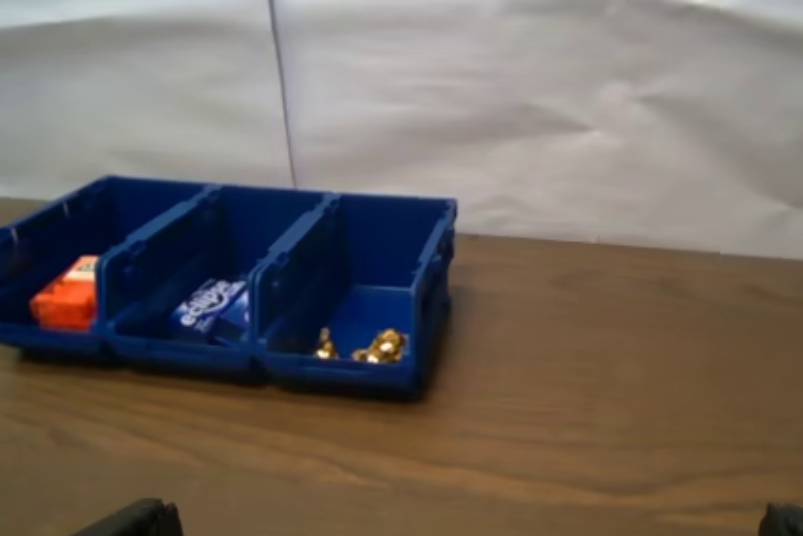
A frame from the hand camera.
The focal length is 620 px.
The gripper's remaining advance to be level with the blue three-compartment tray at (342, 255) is 14.7 in.
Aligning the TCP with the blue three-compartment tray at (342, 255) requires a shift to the left.
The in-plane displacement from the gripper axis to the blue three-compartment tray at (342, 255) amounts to 4.4 in to the left and 4.5 in down.
